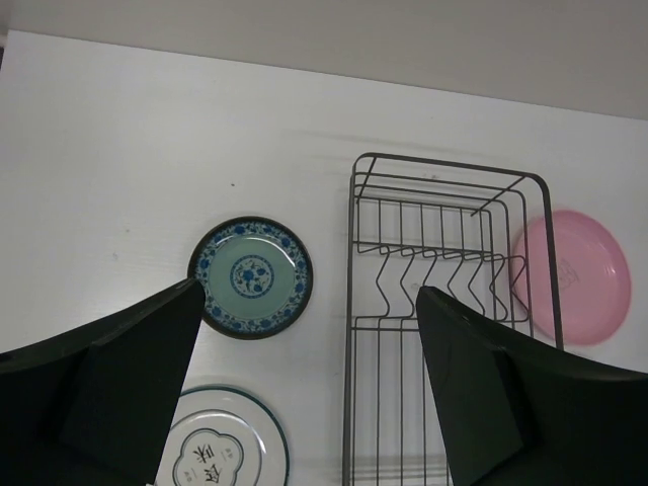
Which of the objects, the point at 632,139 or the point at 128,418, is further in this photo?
the point at 632,139

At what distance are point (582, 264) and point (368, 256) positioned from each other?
0.342 m

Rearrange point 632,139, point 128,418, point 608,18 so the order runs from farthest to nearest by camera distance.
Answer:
point 632,139 → point 608,18 → point 128,418

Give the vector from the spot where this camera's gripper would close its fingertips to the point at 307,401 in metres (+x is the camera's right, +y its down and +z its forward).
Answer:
(-0.014, 0.171, 0.332)

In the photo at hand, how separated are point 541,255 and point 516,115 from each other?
0.749 ft

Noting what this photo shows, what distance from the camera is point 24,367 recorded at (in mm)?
67

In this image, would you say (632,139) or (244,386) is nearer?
(244,386)

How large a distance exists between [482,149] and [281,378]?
1.458 ft

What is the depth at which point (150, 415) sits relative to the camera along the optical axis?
108 millimetres

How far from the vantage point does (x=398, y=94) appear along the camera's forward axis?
0.594 metres

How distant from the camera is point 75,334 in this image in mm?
91

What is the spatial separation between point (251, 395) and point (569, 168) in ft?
1.945

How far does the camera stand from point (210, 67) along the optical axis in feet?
1.770

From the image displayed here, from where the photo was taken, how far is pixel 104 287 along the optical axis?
459 mm

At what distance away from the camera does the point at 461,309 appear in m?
0.112

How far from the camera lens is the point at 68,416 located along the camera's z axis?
0.242ft

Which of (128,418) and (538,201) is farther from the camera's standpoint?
(538,201)

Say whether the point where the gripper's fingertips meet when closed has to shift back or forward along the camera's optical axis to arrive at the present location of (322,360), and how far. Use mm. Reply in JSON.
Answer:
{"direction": "forward", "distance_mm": 346}

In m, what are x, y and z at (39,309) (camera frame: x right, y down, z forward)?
(-0.318, 0.070, 0.441)

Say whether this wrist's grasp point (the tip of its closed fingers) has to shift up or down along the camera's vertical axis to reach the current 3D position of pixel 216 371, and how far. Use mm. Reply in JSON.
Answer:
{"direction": "down", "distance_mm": 130}

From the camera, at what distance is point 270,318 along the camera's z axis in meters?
0.487

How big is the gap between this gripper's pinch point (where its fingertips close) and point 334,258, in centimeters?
37.6

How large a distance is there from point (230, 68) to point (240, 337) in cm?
36.3

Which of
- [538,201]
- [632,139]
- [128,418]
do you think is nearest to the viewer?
[128,418]

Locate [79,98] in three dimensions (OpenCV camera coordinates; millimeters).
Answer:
(-308, -186, 495)

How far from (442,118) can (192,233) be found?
1.320 ft

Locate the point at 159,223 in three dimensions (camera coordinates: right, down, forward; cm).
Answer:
(-20.2, -2.9, 48.7)
